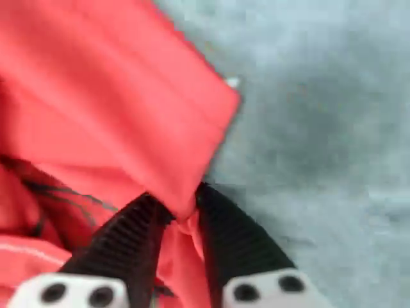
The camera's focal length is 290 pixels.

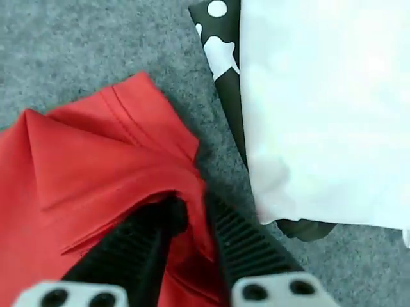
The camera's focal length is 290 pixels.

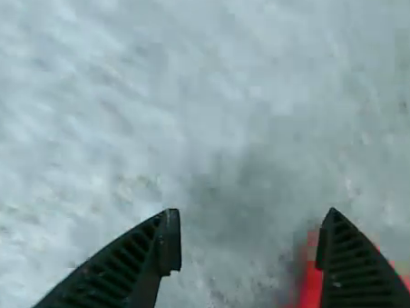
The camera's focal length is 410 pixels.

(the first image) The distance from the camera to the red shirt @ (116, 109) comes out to 9.8 cm.
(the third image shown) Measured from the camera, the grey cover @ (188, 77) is 11.8 cm away.
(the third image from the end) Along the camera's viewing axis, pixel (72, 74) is 9.1 cm out.
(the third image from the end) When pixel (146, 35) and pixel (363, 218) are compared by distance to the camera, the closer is pixel (146, 35).
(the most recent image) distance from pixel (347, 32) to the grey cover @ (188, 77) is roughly 4.7 cm
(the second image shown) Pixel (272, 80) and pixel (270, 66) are 0.8 cm apart.
